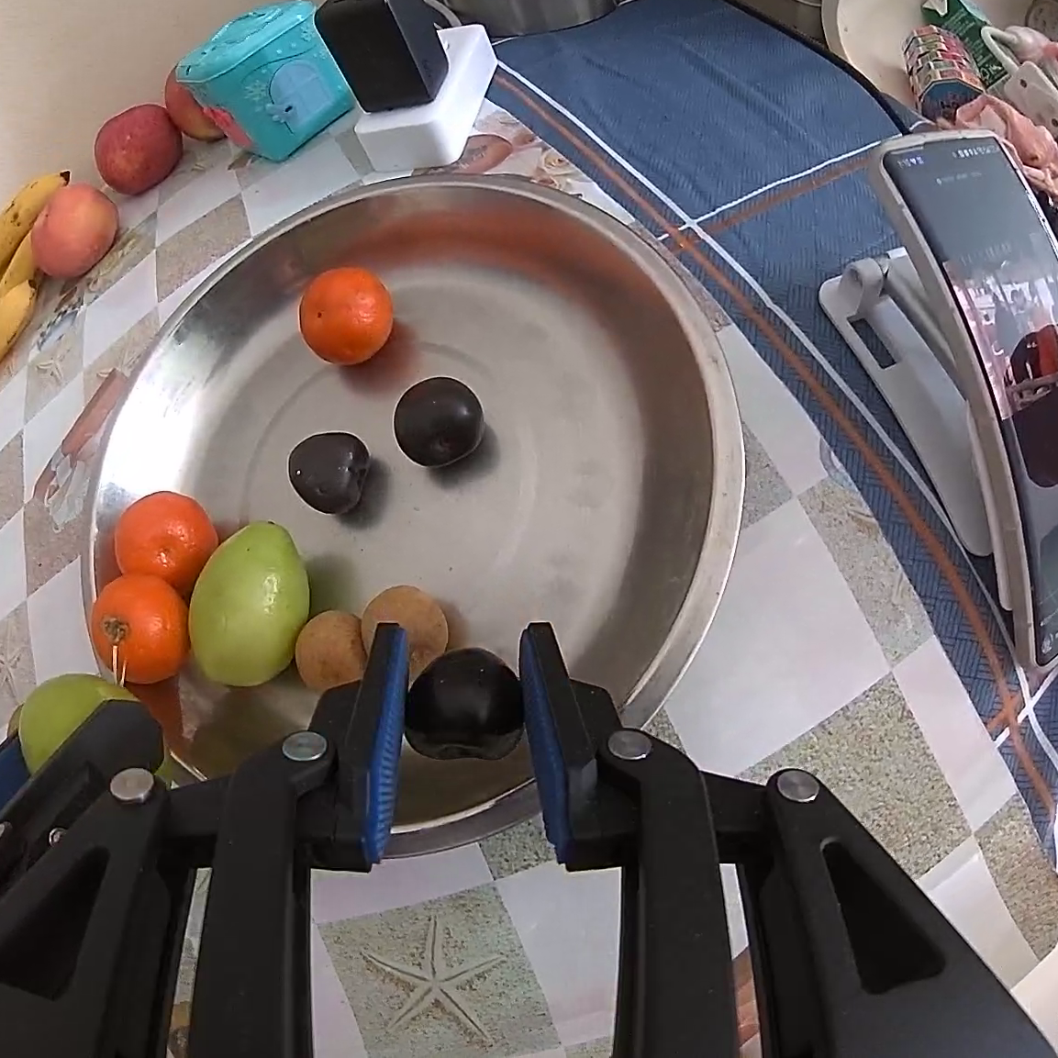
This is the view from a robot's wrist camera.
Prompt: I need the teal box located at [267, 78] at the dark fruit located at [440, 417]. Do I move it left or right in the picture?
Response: right

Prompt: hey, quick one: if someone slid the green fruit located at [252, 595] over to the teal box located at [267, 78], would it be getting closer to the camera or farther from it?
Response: farther

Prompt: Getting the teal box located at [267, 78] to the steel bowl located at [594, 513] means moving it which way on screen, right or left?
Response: right

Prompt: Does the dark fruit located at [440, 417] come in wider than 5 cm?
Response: no

